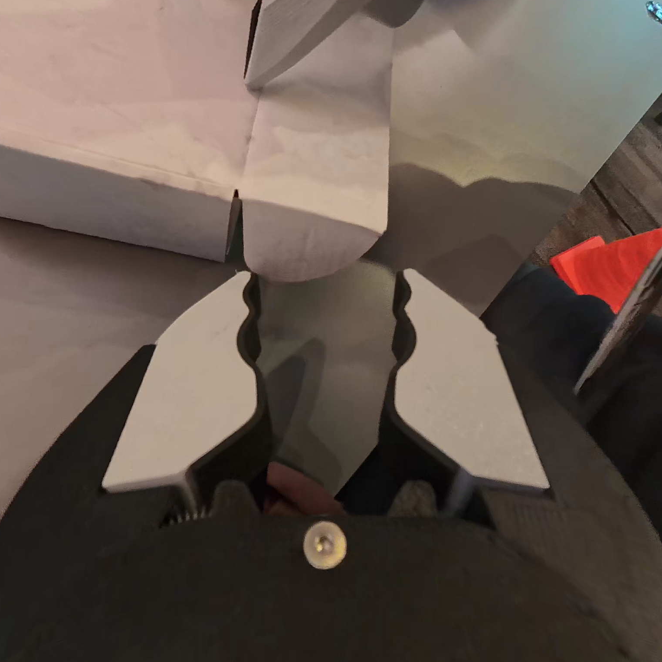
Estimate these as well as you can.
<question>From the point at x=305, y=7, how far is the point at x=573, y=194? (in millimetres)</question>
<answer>245 mm</answer>
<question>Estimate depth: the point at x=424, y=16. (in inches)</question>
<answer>9.7 in</answer>
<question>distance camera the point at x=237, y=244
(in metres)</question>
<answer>0.163 m</answer>
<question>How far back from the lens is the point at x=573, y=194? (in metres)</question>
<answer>0.254 m</answer>
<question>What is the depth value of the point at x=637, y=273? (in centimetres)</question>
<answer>109.7 cm</answer>
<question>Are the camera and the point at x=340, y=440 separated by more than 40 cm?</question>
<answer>no</answer>
